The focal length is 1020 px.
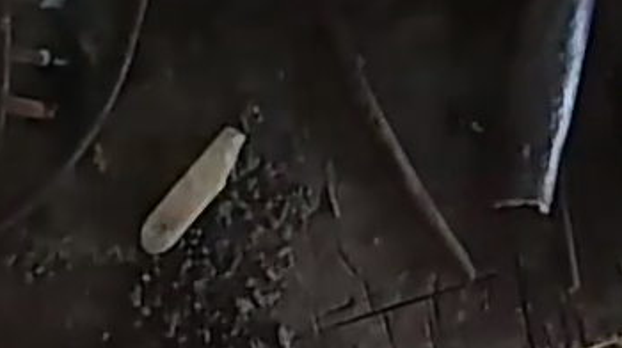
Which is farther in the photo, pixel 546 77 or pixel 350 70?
pixel 350 70

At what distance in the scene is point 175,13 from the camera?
33.4 centimetres

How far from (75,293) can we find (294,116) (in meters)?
0.094

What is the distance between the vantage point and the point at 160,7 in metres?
0.333

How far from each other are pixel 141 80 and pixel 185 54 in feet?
0.056

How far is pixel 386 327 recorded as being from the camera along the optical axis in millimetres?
338

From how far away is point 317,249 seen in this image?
1.109 ft

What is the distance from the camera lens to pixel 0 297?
13.25 inches

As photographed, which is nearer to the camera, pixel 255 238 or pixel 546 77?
pixel 546 77

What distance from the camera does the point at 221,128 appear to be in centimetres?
33.5

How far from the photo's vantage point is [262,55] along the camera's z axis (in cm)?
33.5

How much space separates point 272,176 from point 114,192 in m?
0.053

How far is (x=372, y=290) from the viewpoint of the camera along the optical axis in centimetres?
33.8

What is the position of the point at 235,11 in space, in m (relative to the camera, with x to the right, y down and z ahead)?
(-0.025, -0.053, 0.334)

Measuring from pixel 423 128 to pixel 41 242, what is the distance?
0.132 metres

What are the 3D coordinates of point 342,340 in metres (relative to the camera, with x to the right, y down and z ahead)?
(0.010, 0.055, 0.338)

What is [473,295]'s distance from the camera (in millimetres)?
337

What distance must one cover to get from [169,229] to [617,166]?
5.69 inches

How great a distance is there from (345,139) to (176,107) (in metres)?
0.056

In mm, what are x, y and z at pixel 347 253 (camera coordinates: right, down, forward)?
(12, 26, 338)
